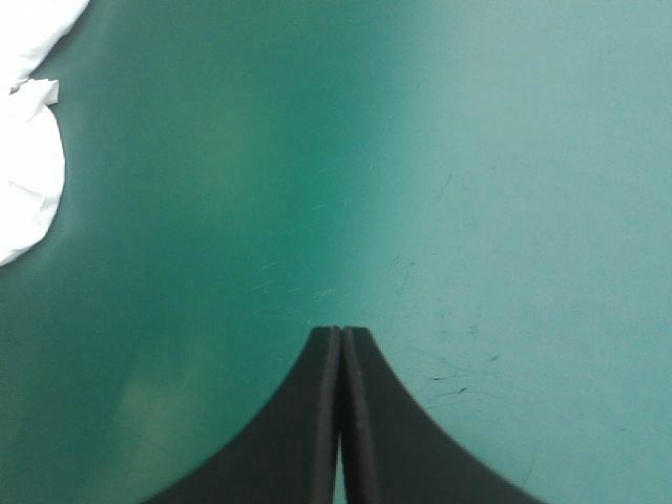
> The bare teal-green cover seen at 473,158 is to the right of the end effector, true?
yes
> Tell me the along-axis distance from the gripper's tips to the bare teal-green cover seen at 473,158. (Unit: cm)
about 33.0 cm
